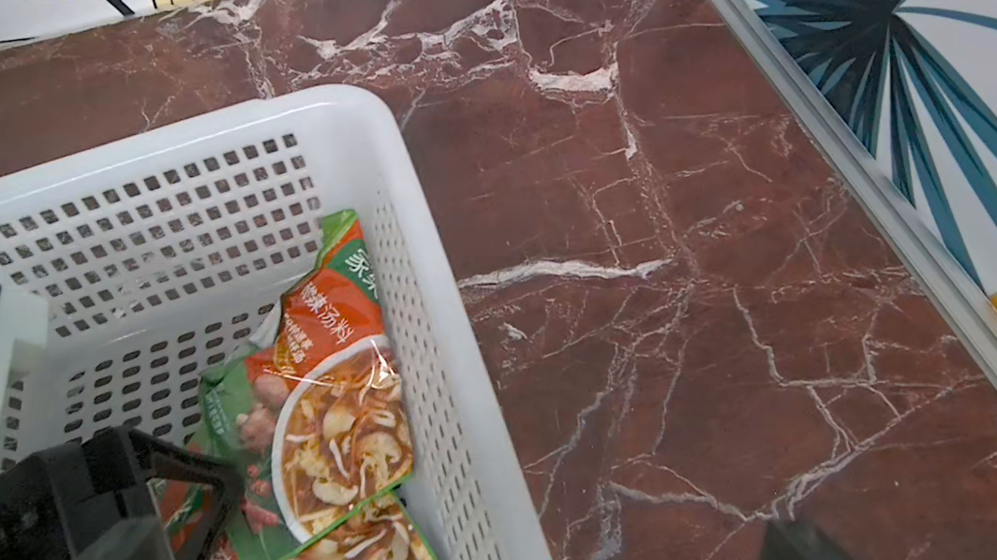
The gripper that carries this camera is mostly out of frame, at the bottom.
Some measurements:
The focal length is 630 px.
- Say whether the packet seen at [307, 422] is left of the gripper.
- Yes
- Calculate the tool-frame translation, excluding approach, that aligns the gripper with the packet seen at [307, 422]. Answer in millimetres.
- Left by 74 millimetres, down by 139 millimetres
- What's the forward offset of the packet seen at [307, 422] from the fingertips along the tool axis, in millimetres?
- 162 millimetres
